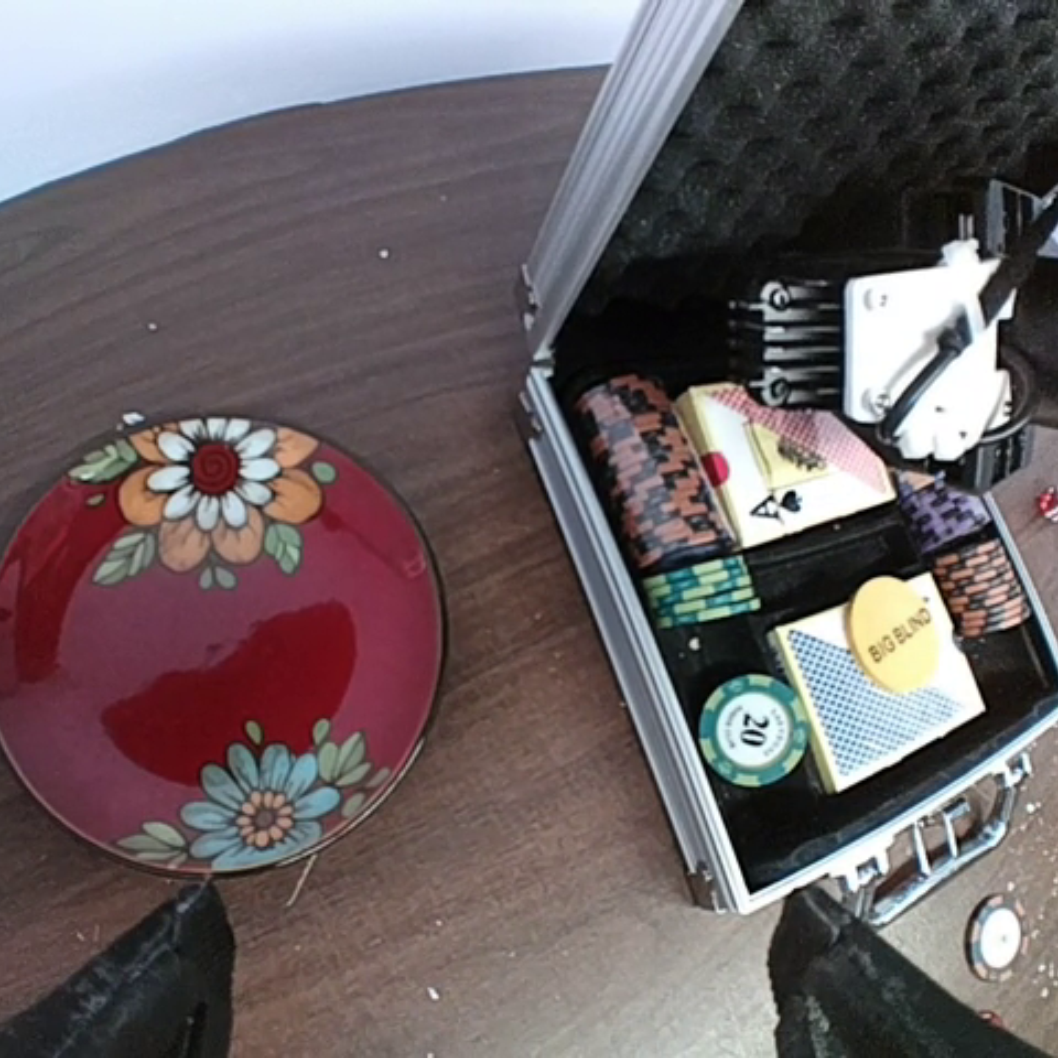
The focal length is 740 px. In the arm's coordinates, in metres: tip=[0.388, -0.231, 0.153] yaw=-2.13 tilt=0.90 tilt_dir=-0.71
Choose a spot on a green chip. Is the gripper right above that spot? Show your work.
Green chip: at (752, 728)
Where the gripper would land: (422, 913)
Offset right in the picture ≈ 0.112 m
Offset up in the picture ≈ 0.061 m
Picture right, in the arm's axes = (cos(yaw), sin(yaw)) = (cos(-2.13), sin(-2.13)) = (-0.531, -0.848)
Picture up, in the arm's axes = (-sin(yaw), cos(yaw)) = (0.848, -0.531)
Move = offset right · picture right + offset up · picture up = 0.112 · (-0.531, -0.848) + 0.061 · (0.848, -0.531) = (-0.008, -0.127) m
Goal = tip + move = (0.388, -0.231) + (-0.008, -0.127) = (0.380, -0.358) m
Distance to move = √((-0.008)² + (-0.127)²) = 0.127 m
Lined up (within 0.02 m)? 0.127 ≥ 0.02, so no
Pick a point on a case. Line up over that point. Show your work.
Case: at (757, 126)
Where the gripper would land: (422, 913)
Offset right in the picture ≈ 0.076 m
Offset up in the picture ≈ 0.205 m
Picture right, in the arm's axes = (cos(yaw), sin(yaw)) = (cos(-2.13), sin(-2.13)) = (-0.531, -0.848)
Picture up, in the arm's axes = (-sin(yaw), cos(yaw)) = (0.848, -0.531)
Move = offset right · picture right + offset up · picture up = 0.076 · (-0.531, -0.848) + 0.205 · (0.848, -0.531) = (0.133, -0.173) m
Goal = tip + move = (0.388, -0.231) + (0.133, -0.173) = (0.521, -0.404) m
Distance to move = √(0.133² + (-0.173)²) = 0.218 m
Lined up already (within 0.02 m)? 0.218 ≥ 0.02, so no
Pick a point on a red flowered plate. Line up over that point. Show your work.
Red flowered plate: at (214, 633)
Where the gripper would land: (422, 913)
Offset right in the picture ≈ -0.074 m
Offset up in the picture ≈ 0.086 m
Picture right, in the arm's axes = (cos(yaw), sin(yaw)) = (cos(-2.13), sin(-2.13)) = (-0.531, -0.848)
Picture up, in the arm's axes = (-sin(yaw), cos(yaw)) = (0.848, -0.531)
Move = offset right · picture right + offset up · picture up = -0.074 · (-0.531, -0.848) + 0.086 · (0.848, -0.531) = (0.112, 0.017) m
Goal = tip + move = (0.388, -0.231) + (0.112, 0.017) = (0.500, -0.214) m
Distance to move = √(0.112² + 0.017²) = 0.113 m
Lined up already (within 0.02 m)? 0.113 ≥ 0.02, so no
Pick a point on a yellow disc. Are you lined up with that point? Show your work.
Yellow disc: at (895, 638)
Where the gripper would land: (422, 913)
Offset right in the picture ≈ 0.176 m
Offset up in the picture ≈ 0.092 m
Picture right, in the arm's axes = (cos(yaw), sin(yaw)) = (cos(-2.13), sin(-2.13)) = (-0.531, -0.848)
Picture up, in the arm's axes = (-sin(yaw), cos(yaw)) = (0.848, -0.531)
Move = offset right · picture right + offset up · picture up = 0.176 · (-0.531, -0.848) + 0.092 · (0.848, -0.531) = (-0.015, -0.198) m
Goal = tip + move = (0.388, -0.231) + (-0.015, -0.198) = (0.373, -0.429) m
Distance to move = √((-0.015)² + (-0.198)²) = 0.199 m
Lined up (within 0.02 m)? 0.199 ≥ 0.02, so no
